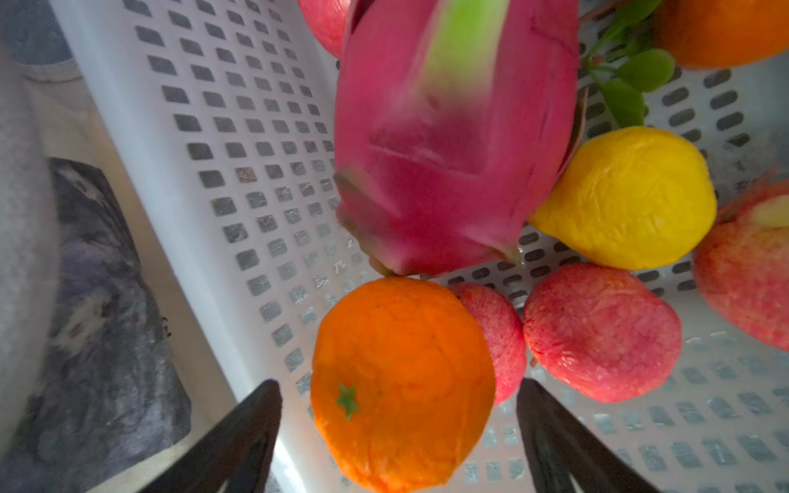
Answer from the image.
Measured directly from the gripper's fingertips, is the white perforated plastic basket near x=212, y=77 at most 300 mm away?
A. Yes
B. No
-> A
In this photo, is the gripper on the left or the right side of the pink dragon fruit near x=456, y=88?
A. right
B. left
-> B
Taking the white perforated plastic basket near x=212, y=77 as the fixed target, in which direction, right or left, must the small leafy orange near x=404, y=381 travel within the frame?
A. right
B. left
-> B
